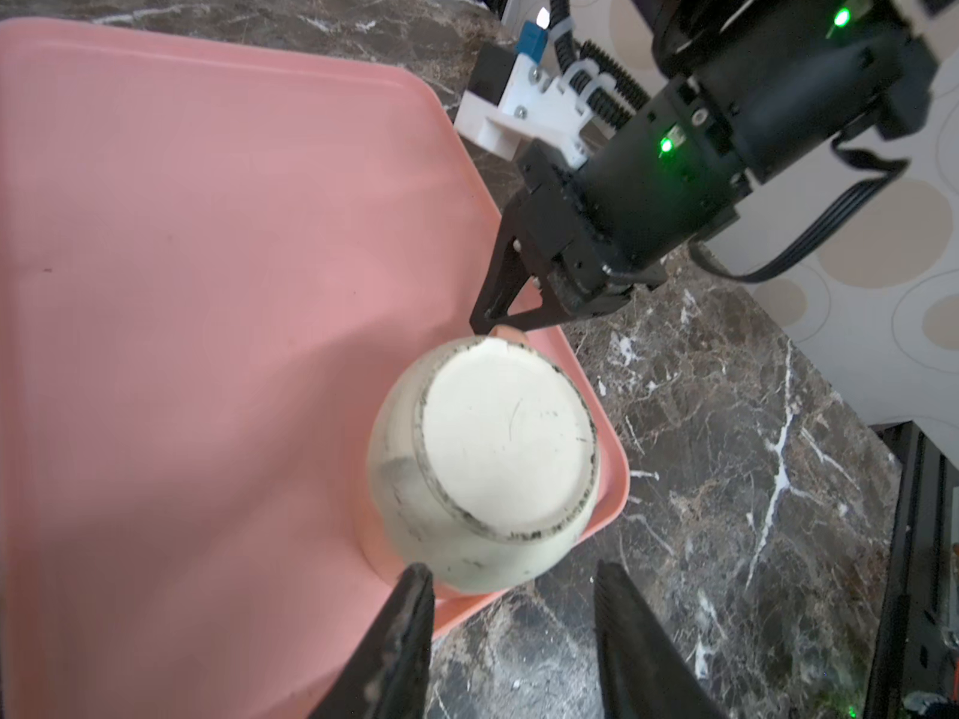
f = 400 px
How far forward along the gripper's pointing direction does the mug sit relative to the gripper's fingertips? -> about 36 millimetres
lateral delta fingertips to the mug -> left 5 millimetres
